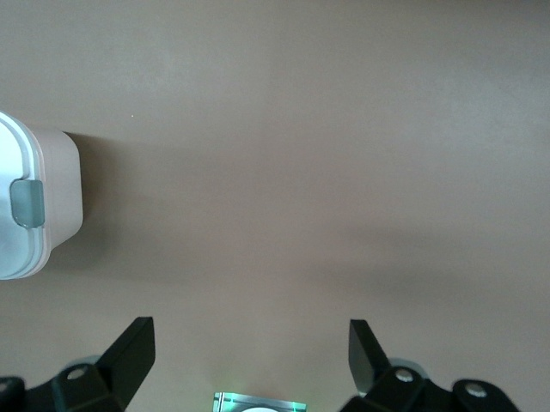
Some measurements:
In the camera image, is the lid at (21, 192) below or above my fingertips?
In the camera image, the lid at (21, 192) is above the fingertips.
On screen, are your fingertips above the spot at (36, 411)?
Yes.
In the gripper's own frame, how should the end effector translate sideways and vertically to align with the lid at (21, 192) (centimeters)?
Move 32.1 cm left and 4.7 cm up.
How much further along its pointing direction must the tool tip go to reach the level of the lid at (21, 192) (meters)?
0.278 m along the approach axis.
